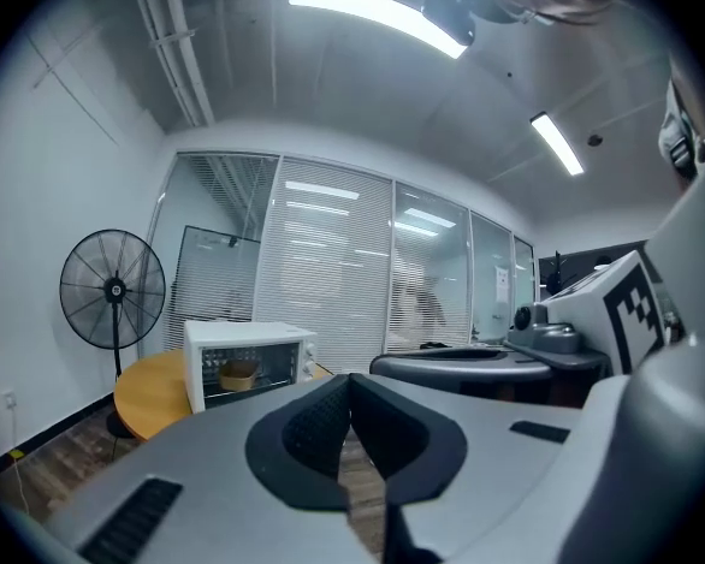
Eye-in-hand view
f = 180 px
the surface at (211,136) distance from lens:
115 cm
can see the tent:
no
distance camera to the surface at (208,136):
114 cm
